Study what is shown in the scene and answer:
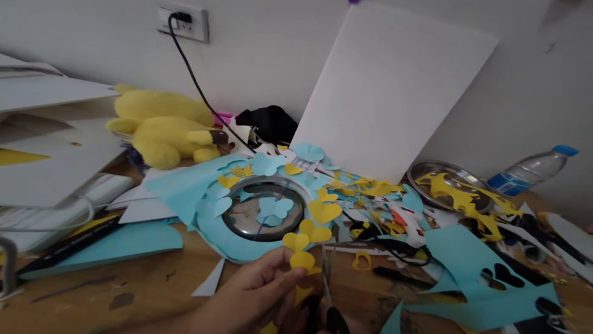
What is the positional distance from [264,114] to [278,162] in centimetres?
19.7

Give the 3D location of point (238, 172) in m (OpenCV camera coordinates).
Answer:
(-0.095, 0.011, 0.334)

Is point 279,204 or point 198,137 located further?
point 198,137

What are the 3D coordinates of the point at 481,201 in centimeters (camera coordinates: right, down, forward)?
(39.6, 9.9, 39.3)

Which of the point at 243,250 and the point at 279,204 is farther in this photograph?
the point at 279,204

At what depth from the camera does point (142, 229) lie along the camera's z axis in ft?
1.00

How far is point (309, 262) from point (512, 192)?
0.52 m

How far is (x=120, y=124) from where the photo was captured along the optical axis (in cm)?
35.9

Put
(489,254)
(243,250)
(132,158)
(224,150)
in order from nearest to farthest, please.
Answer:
(243,250), (489,254), (132,158), (224,150)

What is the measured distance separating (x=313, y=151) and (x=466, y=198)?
330 mm

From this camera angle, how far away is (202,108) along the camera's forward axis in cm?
46.7

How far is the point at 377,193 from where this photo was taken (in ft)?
1.36

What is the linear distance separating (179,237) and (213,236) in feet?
0.24

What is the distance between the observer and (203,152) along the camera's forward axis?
1.351ft

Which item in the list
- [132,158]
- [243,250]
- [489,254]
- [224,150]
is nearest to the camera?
[243,250]

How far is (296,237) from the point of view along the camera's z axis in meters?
0.28

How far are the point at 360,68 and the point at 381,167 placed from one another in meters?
0.28

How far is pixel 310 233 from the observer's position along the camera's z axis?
11.11 inches

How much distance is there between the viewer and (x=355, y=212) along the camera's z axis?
37.1cm

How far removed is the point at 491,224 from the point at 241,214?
44.4cm

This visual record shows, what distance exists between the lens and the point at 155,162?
351 millimetres

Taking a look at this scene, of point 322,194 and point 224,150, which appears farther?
point 224,150

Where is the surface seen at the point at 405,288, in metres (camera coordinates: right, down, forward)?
(0.156, 0.230, 0.280)
